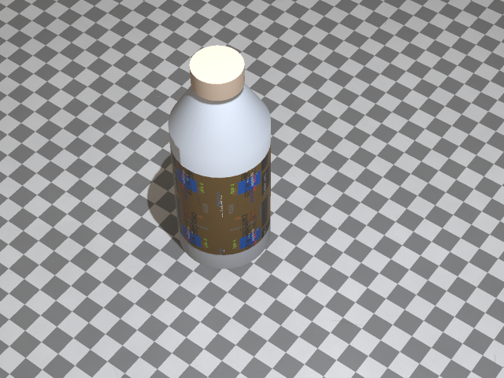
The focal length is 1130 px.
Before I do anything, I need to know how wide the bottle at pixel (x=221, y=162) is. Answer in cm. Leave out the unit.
5.8
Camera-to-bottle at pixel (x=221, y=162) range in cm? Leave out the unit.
63.2
